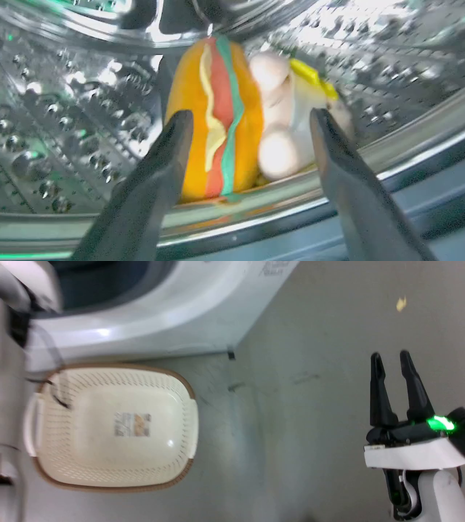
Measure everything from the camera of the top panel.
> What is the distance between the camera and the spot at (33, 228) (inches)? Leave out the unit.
6
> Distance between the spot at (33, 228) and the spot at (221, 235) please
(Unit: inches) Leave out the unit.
3
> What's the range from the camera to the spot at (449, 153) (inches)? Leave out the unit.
4
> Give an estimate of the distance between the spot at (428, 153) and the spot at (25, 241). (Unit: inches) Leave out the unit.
7
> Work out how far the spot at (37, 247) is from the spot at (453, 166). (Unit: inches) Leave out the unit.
7
